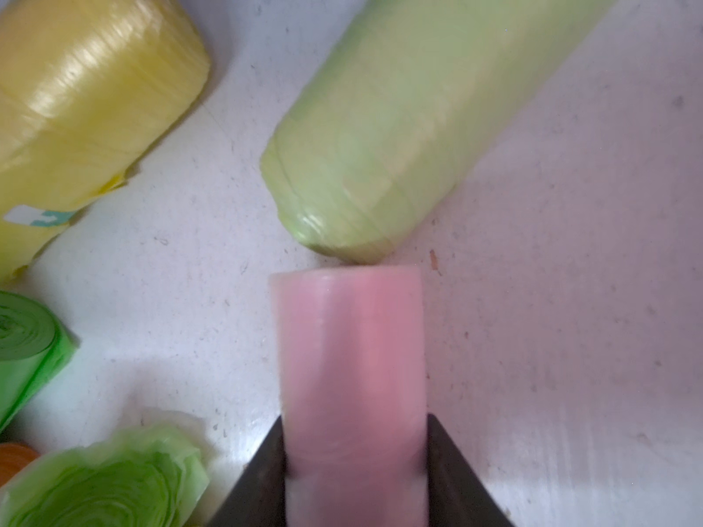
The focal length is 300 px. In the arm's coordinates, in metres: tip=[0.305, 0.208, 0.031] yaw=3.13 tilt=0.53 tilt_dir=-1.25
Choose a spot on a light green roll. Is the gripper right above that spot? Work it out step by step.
Light green roll: pixel (432, 70)
Going straight down, the gripper lands at: (367, 402)
Offset right in the picture ≈ 0.023 m
Offset up in the picture ≈ 0.095 m
Picture right, in the arm's axes = (cos(yaw), sin(yaw)) = (cos(3.13), sin(3.13)) = (-1.000, 0.012)
Picture up, in the arm's axes = (-sin(yaw), cos(yaw)) = (-0.012, -1.000)
Move = offset right * picture right + offset up * picture up = 0.023 * (-1.000, 0.012) + 0.095 * (-0.012, -1.000) = (-0.024, -0.095) m
Target = tip + move = (0.305, 0.208) + (-0.024, -0.095) = (0.281, 0.113) m
Length of the move = sqrt((-0.024)^2 + (-0.095)^2) = 0.098 m
Lined up (within 0.02 m)? 0.098 >= 0.02, so no
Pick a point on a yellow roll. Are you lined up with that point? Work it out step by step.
Yellow roll: pixel (77, 77)
Going straight down, the gripper lands at: (367, 402)
Offset right in the picture ≈ -0.091 m
Offset up in the picture ≈ 0.108 m
Picture right, in the arm's axes = (cos(yaw), sin(yaw)) = (cos(3.13), sin(3.13)) = (-1.000, 0.012)
Picture up, in the arm's axes = (-sin(yaw), cos(yaw)) = (-0.012, -1.000)
Move = offset right * picture right + offset up * picture up = -0.091 * (-1.000, 0.012) + 0.108 * (-0.012, -1.000) = (0.090, -0.109) m
Target = tip + move = (0.305, 0.208) + (0.090, -0.109) = (0.395, 0.099) m
Length of the move = sqrt(0.090^2 + (-0.109)^2) = 0.141 m
Lined up (within 0.02 m)? 0.141 >= 0.02, so no
